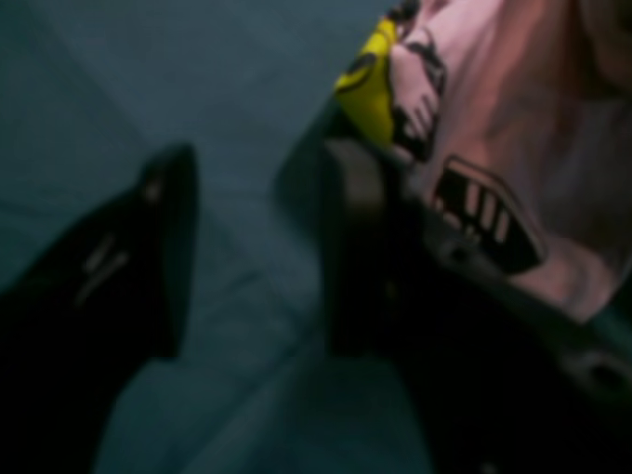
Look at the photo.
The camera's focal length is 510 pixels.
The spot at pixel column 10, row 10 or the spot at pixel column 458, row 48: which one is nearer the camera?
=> The spot at pixel column 10, row 10
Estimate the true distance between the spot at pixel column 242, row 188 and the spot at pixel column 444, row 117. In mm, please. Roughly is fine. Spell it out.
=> Ninety-nine millimetres
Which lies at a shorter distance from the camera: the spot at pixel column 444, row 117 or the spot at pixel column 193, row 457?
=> The spot at pixel column 193, row 457
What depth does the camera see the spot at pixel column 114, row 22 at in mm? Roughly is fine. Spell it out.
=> Two hundred eight millimetres
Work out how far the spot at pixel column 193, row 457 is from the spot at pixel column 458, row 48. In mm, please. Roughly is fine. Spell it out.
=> Two hundred sixteen millimetres
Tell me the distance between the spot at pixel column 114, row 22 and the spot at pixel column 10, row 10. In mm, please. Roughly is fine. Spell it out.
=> Forty millimetres
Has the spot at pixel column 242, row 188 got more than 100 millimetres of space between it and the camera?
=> Yes
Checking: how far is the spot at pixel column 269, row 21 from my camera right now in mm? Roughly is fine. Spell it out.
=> Two hundred thirty-seven millimetres
